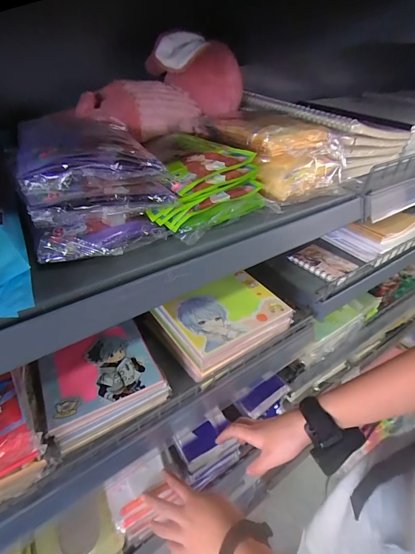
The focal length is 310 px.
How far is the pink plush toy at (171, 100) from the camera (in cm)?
41.8
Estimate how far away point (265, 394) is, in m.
0.582
